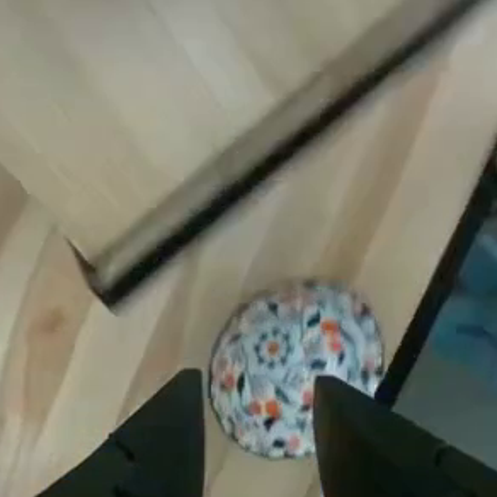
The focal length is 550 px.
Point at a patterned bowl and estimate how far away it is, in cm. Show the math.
Position in the image: (300, 336)
Endpoints: (225, 430), (360, 298)
Size in the image = √((360 − 225)² + (430 − 298)²) = 189 px
True size ≈ 13.5 cm
Depth = focal length × true size / size in the image = 550 × 13.5 / 189 = 39.3 cm
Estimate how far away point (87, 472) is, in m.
0.066
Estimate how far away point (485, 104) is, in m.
0.456
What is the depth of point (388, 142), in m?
0.435
